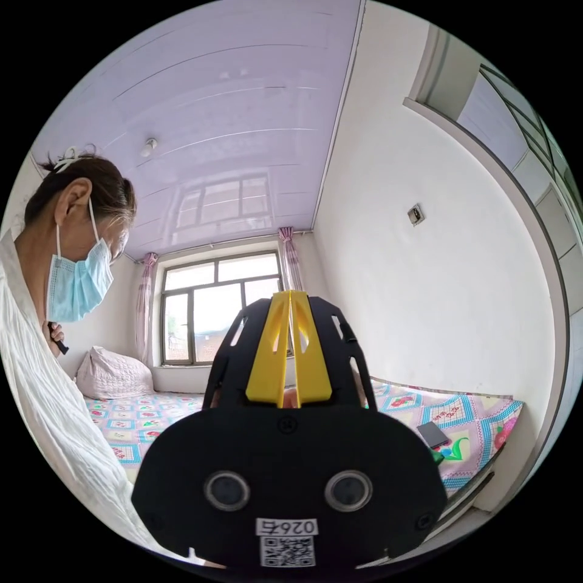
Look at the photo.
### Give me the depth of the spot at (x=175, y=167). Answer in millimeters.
1307 millimeters.

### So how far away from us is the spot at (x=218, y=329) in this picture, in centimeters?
It's 254.5 centimeters away.

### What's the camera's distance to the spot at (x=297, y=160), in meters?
It's 1.633 meters away.

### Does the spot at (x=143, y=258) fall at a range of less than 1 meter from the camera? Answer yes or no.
No.

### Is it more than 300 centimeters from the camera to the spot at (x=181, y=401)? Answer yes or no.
No.

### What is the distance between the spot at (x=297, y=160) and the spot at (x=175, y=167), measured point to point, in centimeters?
Looks like 138.9 centimeters.

